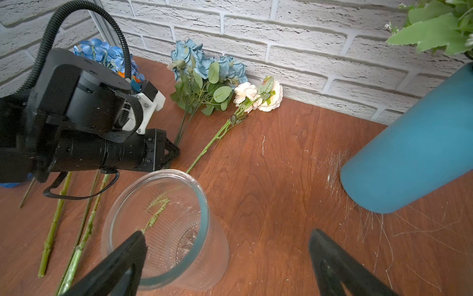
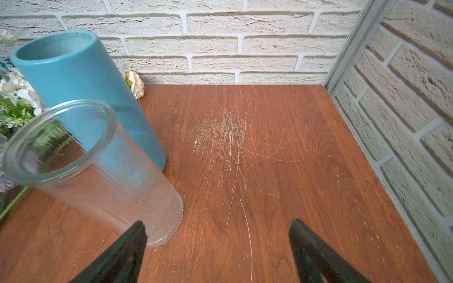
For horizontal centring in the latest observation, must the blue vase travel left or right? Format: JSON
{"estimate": "right"}

